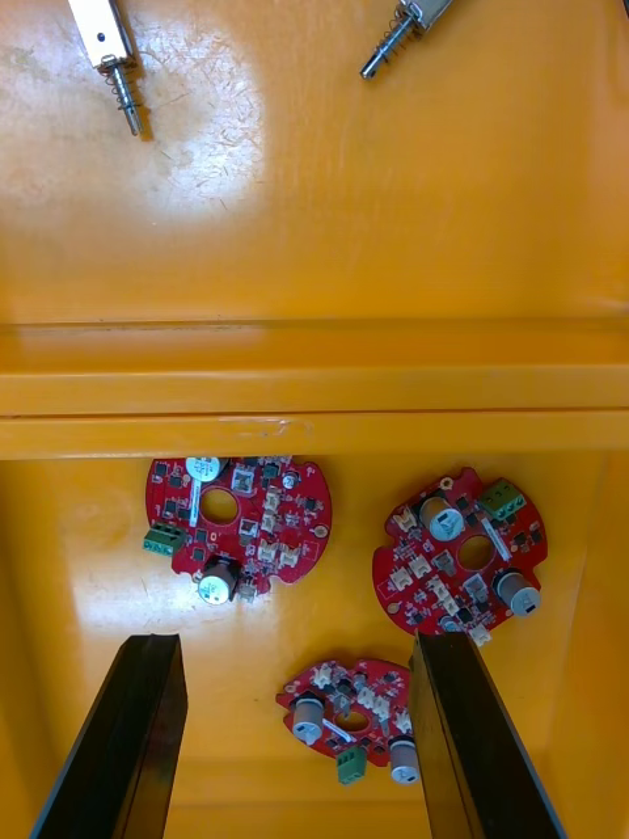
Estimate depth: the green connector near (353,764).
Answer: 29.3cm
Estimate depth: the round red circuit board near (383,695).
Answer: 27.8cm
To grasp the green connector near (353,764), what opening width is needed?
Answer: 1.7cm
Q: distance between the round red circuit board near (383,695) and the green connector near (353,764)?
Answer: 5.3cm
